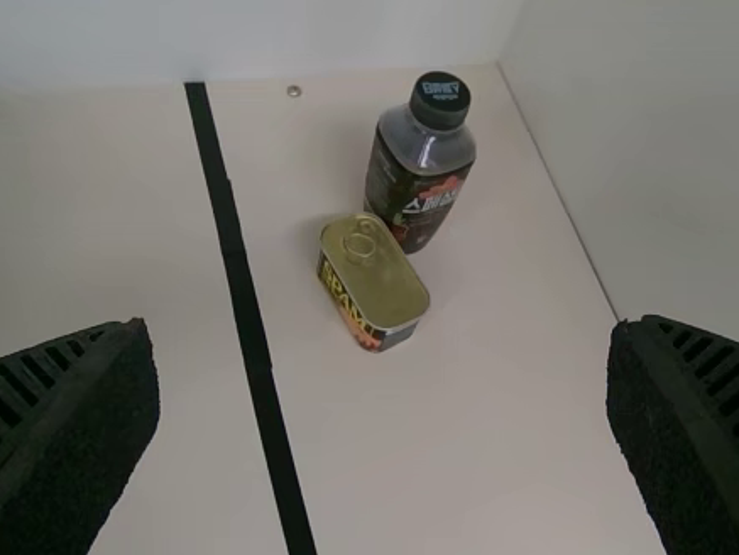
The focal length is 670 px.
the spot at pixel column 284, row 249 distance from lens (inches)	22
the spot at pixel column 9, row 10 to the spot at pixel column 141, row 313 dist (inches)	10
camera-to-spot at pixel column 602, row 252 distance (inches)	23
